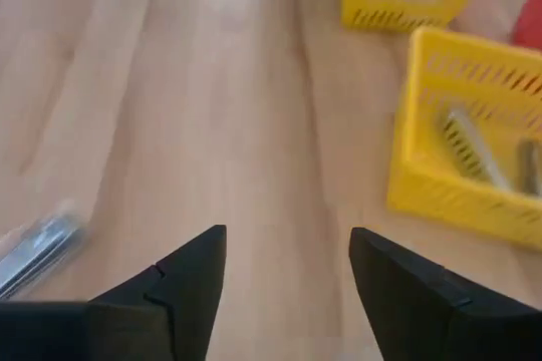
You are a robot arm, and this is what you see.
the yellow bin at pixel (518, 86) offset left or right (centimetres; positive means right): 15.5
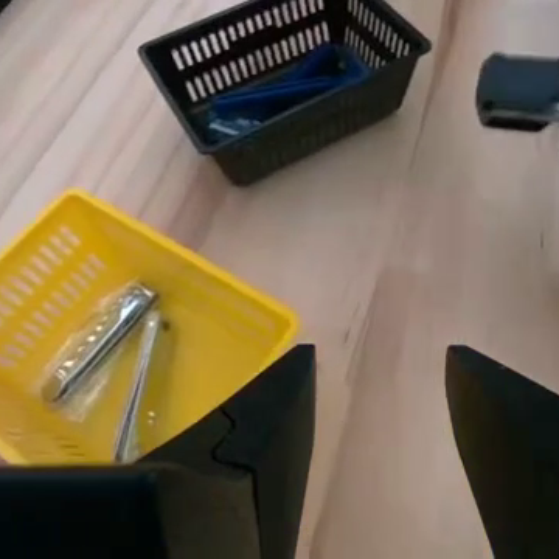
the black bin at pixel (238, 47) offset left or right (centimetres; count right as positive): -8.1
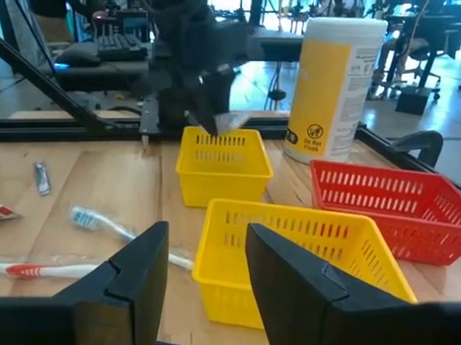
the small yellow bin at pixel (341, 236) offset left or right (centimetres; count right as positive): 13.5
